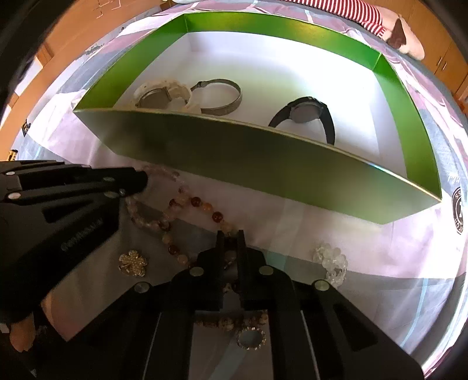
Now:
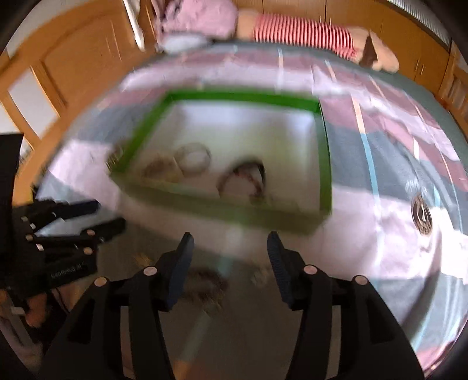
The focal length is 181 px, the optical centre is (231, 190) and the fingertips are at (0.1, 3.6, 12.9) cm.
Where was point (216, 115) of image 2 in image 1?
[246, 54]
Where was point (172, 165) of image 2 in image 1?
[184, 97]
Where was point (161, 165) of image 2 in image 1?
[166, 95]
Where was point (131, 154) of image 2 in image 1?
[120, 87]
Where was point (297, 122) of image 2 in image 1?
[354, 78]
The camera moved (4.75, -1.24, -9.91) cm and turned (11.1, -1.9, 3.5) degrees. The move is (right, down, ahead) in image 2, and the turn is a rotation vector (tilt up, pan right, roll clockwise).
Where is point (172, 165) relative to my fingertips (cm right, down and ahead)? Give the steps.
In image 1: (184, 97)
Lens distortion: too large to triangulate
Depth by eye ≈ 25.8 cm
Right of the camera ≈ -8.8 cm
Down from the camera ≈ -3.7 cm
Offset = (right, down, depth) - fingertips = (-8.8, -3.7, 25.8) - (0.1, 3.6, 12.9) = (-8.9, -7.3, 12.9) cm
If I closed now, would that point be between the fingertips? no
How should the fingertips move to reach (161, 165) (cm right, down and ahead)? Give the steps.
In image 1: (166, 95)
Lens distortion: too large to triangulate
Depth by eye ≈ 25.6 cm
Right of the camera ≈ -10.4 cm
Down from the camera ≈ -3.9 cm
Offset = (right, down, depth) - fingertips = (-10.4, -3.9, 25.6) - (0.1, 3.6, 12.9) = (-10.5, -7.5, 12.7) cm
If I closed now, would that point be between the fingertips? no
